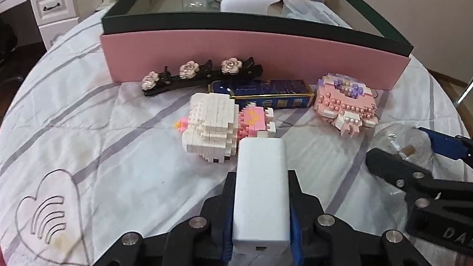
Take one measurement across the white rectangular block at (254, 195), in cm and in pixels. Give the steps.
True span ≈ 2.2 cm
Edge pixels: (234, 195), (288, 195)
Span in the image = 288 - 234 = 54 px
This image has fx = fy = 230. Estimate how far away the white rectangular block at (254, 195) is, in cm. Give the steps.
Distance = focal length × true span / span in the image = 230 × 2.2 / 54 = 9.4 cm
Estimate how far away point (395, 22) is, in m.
1.449
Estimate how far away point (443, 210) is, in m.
0.073
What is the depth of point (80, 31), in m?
0.199
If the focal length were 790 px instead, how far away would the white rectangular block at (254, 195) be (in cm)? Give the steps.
Distance = focal length × true span / span in the image = 790 × 2.2 / 54 = 32.2 cm
